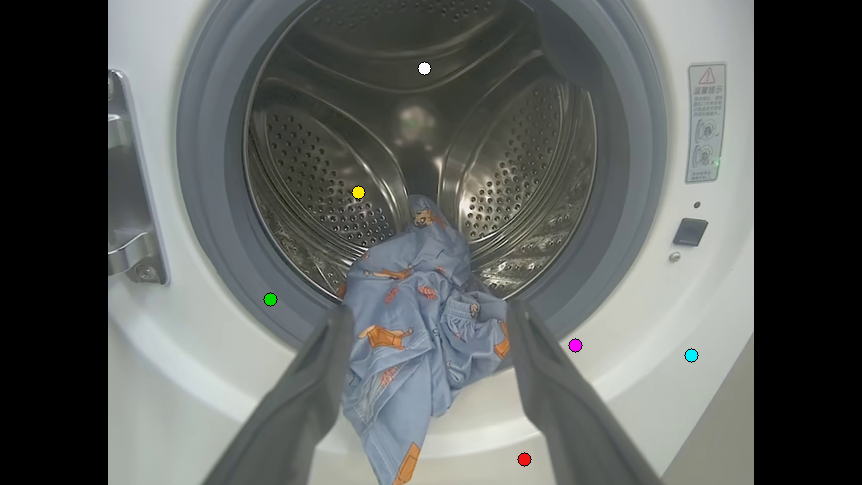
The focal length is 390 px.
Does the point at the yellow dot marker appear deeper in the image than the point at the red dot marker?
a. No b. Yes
b. Yes
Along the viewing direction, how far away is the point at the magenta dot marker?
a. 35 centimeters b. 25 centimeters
a. 35 centimeters
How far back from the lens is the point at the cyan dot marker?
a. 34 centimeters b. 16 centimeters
a. 34 centimeters
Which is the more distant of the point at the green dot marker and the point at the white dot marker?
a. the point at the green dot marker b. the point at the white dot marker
b. the point at the white dot marker
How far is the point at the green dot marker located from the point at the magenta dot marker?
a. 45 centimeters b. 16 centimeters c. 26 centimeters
c. 26 centimeters
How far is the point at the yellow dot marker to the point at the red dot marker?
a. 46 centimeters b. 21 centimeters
a. 46 centimeters
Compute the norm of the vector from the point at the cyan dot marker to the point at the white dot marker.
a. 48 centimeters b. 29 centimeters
a. 48 centimeters
